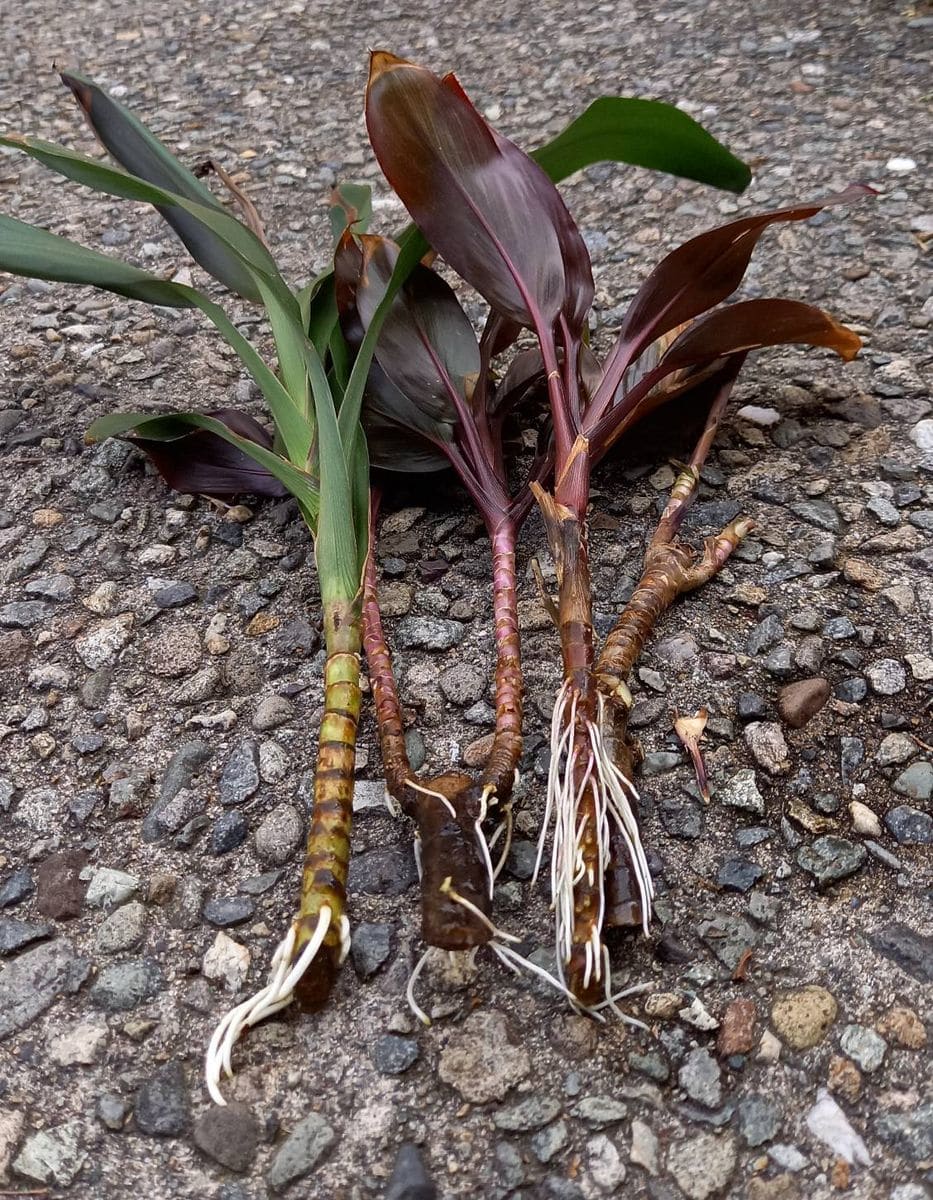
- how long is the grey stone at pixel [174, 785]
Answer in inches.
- 1.5 inches
